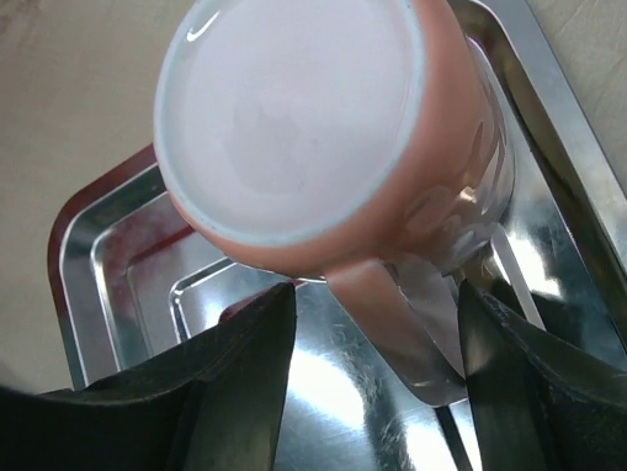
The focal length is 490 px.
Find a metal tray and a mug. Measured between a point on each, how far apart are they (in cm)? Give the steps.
Metal tray: pixel (365, 454), depth ≈ 18.9 cm
Mug: pixel (333, 147), depth ≈ 9.9 cm
Difference in the image plane ≈ 10.4 cm
Depth difference = 18.9 - 9.9 = 9.0 cm
Total distance = sqrt(difference in the image plane^2 + depth difference^2) = sqrt(10.4^2 + 9.0^2) = 13.8 cm
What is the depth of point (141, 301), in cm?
23.6
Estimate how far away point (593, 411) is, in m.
0.05
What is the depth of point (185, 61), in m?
0.12
